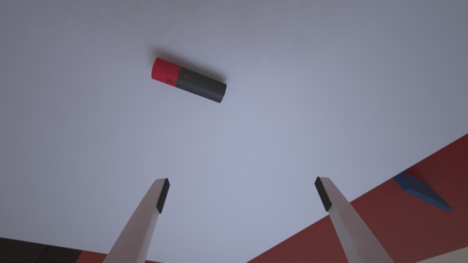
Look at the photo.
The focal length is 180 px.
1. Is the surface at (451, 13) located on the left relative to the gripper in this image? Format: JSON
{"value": false}
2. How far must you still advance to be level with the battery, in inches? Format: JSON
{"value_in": 3.9}
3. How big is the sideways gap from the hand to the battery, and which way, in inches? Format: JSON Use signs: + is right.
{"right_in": -1.9}
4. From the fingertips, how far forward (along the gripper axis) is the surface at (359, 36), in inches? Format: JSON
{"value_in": 4.6}
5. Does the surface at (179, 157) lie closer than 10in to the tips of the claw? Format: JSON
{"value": true}
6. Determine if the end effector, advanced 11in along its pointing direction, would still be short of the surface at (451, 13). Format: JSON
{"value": false}
